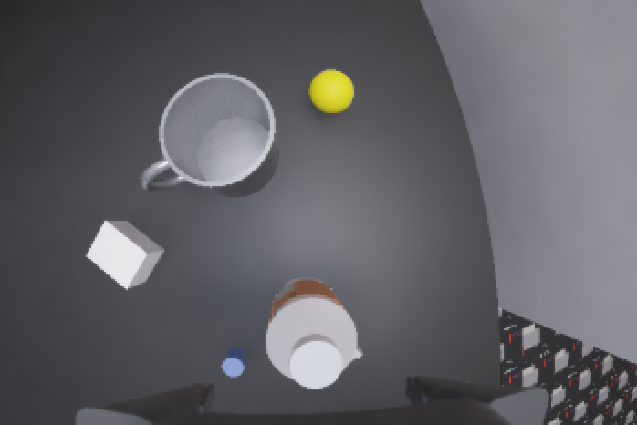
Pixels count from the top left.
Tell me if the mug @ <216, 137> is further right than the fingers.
No.

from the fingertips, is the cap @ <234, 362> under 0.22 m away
Yes.

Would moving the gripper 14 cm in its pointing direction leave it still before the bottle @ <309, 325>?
No.

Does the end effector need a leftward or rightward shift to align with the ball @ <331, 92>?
Right.

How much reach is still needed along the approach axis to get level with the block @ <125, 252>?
About 5.1 in.

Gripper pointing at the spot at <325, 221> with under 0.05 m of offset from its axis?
No.

